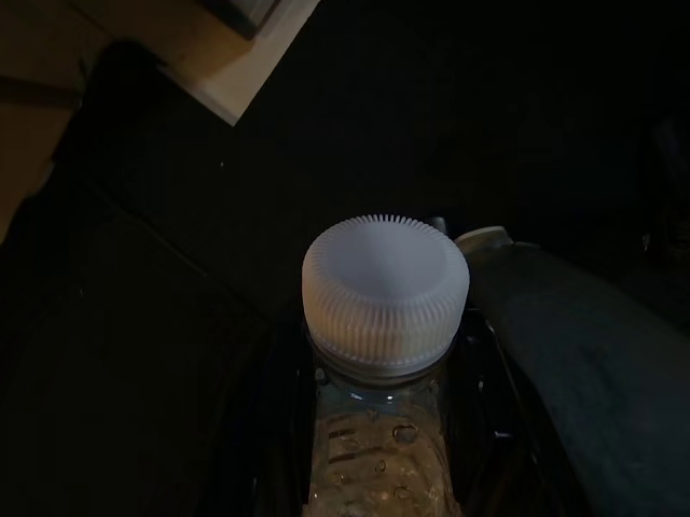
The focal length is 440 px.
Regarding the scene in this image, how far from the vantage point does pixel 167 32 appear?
0.497 meters

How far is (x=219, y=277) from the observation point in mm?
537

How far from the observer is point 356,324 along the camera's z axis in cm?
6.8

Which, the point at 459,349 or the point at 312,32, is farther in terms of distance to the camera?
the point at 312,32

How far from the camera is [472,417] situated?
6.9cm

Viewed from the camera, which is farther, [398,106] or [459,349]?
[398,106]

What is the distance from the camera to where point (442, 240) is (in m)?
0.080

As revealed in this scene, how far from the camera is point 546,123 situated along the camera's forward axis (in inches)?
18.99

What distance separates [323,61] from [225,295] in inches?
11.74

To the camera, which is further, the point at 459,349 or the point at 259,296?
the point at 259,296

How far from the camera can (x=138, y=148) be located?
52.2 cm

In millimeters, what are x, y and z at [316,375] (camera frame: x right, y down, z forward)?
(-6, 21, 78)

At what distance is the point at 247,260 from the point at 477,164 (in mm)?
292

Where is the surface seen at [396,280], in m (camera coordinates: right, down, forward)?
(0.008, 0.004, 0.071)

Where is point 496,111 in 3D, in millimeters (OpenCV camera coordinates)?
(164, -163, 487)

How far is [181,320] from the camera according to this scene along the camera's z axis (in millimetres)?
545

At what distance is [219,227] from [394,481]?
0.477m

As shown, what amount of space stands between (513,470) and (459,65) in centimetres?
49.5

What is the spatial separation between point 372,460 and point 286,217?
45.5cm

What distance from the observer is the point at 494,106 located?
1.597ft
